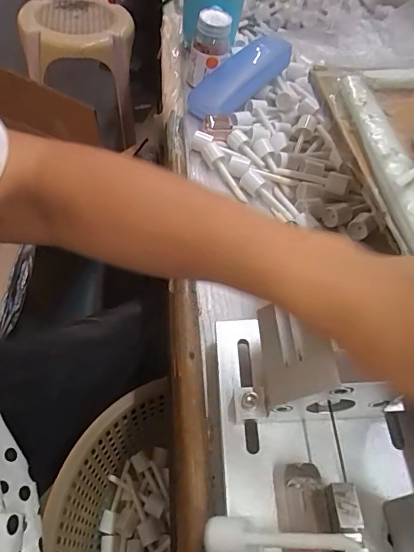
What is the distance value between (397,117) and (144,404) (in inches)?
15.08

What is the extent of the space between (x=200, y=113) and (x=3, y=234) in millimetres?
319

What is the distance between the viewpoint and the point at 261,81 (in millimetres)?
504

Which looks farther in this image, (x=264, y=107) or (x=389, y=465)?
(x=264, y=107)

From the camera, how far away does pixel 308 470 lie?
0.248 meters

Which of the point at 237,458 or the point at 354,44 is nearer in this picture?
the point at 237,458

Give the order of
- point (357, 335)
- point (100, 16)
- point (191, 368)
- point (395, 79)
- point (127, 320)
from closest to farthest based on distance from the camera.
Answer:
point (357, 335)
point (191, 368)
point (395, 79)
point (127, 320)
point (100, 16)

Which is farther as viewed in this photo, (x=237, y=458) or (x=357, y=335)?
(x=237, y=458)

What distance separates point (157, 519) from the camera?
0.471m

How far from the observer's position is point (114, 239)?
0.237m

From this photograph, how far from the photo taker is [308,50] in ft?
1.736

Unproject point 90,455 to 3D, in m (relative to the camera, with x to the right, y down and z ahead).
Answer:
(-0.121, 0.185, 0.433)

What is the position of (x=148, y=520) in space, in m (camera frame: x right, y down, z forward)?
(-0.065, 0.268, 0.466)

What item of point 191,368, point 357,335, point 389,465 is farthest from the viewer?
point 191,368

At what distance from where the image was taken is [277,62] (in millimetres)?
502

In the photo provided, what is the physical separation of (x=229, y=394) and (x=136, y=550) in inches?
11.44

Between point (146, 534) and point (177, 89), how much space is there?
52.8 cm

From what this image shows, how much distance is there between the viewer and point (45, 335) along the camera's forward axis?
0.458 metres

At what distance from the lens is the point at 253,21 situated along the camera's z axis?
658 millimetres

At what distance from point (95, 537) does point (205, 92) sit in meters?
0.536

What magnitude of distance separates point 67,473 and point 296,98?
475 millimetres

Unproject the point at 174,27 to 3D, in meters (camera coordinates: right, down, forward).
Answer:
(-0.052, -0.387, 0.641)

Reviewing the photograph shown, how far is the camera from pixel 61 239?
9.82 inches
